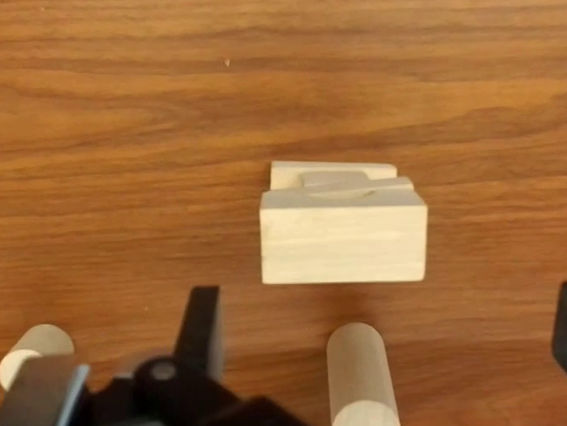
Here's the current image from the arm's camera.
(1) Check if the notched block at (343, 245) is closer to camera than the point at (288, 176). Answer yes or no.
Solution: yes
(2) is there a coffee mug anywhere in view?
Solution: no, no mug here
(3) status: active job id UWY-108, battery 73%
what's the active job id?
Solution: the active job id is UWY-108.
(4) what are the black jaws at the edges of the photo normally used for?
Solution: they're used for gripping and picking things up.
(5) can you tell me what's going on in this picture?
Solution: a pale wooden block with a notched, uneven top sits on a brown wood-grain surface. two pale round wooden pieces are near the bottom, and dark gripper parts show at the edges.
